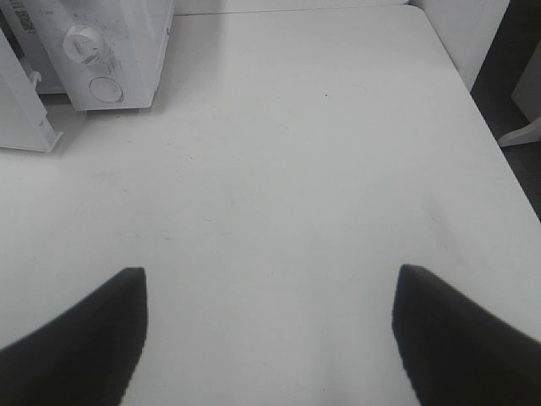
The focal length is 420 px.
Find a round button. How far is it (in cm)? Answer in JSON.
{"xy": [106, 89], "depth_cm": 48.9}
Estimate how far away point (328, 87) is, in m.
0.558
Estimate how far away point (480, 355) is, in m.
0.079
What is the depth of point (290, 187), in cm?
44.8
